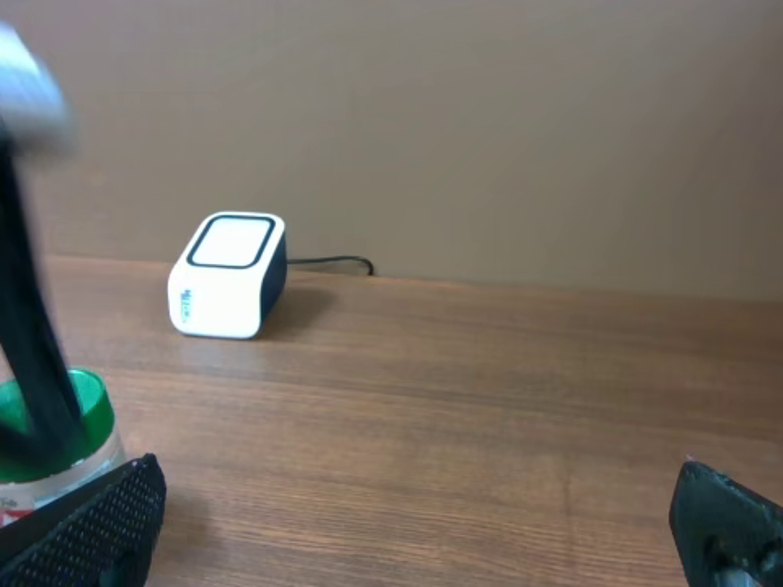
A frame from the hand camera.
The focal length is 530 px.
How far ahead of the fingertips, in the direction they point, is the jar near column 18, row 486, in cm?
Approx. 11.8 cm.
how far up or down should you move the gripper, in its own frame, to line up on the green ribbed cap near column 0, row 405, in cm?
Down: 9.1 cm.
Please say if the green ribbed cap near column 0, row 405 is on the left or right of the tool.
Left.
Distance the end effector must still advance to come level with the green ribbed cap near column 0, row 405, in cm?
Approx. 14.4 cm.
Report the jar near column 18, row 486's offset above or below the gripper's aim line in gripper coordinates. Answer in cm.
Down: 12.0 cm.
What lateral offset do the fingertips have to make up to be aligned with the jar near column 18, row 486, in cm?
Left: 19.3 cm.
